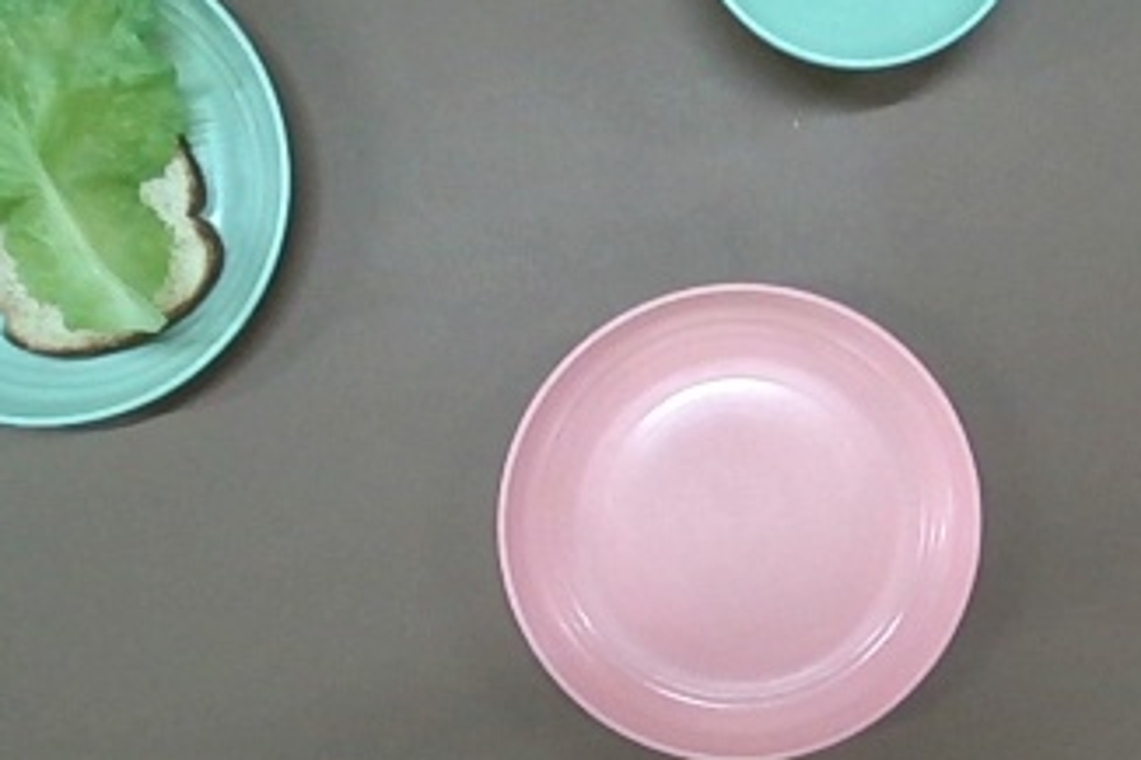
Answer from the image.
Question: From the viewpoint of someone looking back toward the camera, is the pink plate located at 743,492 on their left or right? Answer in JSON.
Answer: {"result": "left"}

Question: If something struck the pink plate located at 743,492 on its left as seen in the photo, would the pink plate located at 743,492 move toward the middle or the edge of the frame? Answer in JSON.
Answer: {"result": "the edge"}

